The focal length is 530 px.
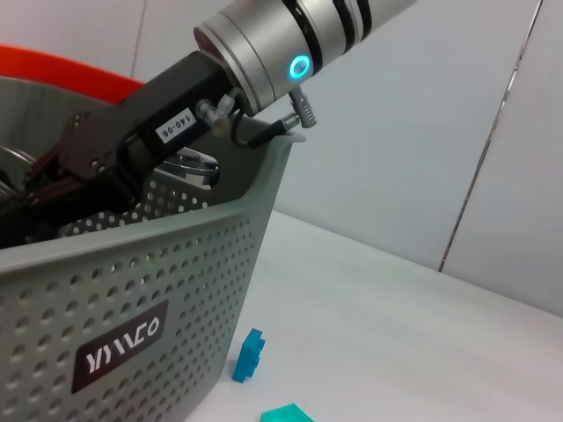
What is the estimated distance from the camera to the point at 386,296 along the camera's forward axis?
0.687m

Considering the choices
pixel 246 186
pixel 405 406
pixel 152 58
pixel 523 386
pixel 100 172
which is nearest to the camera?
pixel 100 172

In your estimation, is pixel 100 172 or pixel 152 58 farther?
pixel 152 58

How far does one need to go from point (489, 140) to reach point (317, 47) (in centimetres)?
58.1

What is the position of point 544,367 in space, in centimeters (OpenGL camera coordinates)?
(30.1, -17.1, -60.6)

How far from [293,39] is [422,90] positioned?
59.2 cm

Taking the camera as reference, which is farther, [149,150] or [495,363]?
[495,363]

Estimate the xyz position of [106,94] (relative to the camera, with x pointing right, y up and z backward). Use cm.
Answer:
(-13.7, 9.7, -43.5)

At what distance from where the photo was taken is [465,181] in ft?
2.715

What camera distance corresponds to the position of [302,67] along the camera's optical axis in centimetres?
30.9

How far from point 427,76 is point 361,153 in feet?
0.510

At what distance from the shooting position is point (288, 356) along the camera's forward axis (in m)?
0.475

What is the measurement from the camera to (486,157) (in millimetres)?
810

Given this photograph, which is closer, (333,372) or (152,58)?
(333,372)

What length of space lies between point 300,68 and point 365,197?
0.607 m

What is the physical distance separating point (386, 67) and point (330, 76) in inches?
3.72

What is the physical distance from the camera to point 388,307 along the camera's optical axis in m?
0.651

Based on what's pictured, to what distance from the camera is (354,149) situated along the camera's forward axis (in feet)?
2.937

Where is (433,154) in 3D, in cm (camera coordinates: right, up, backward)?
(24.6, 9.5, -84.2)

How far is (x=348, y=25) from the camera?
0.307 metres

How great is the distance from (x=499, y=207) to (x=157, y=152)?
2.128 ft

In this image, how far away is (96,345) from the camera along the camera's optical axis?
0.695 feet

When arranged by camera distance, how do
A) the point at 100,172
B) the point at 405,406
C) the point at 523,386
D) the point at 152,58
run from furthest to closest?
the point at 152,58 → the point at 523,386 → the point at 405,406 → the point at 100,172
